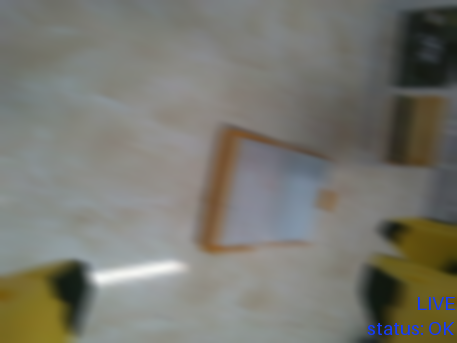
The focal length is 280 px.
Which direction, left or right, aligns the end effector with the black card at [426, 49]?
Easy: right.
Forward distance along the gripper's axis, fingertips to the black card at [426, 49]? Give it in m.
Roughly 0.294 m ahead of the tips.
